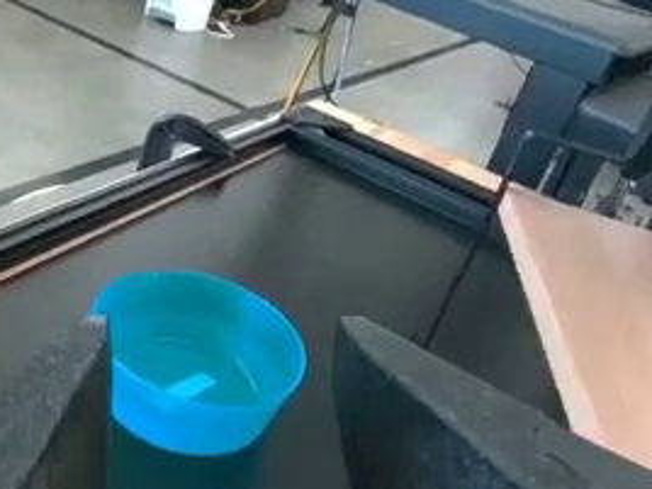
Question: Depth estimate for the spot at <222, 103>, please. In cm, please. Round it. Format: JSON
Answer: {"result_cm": 354}

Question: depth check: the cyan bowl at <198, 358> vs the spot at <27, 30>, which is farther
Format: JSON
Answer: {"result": "spot at <27, 30>"}

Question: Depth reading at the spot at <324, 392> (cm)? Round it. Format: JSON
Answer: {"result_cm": 50}

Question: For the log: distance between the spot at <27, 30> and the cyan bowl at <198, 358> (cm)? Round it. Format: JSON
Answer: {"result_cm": 363}

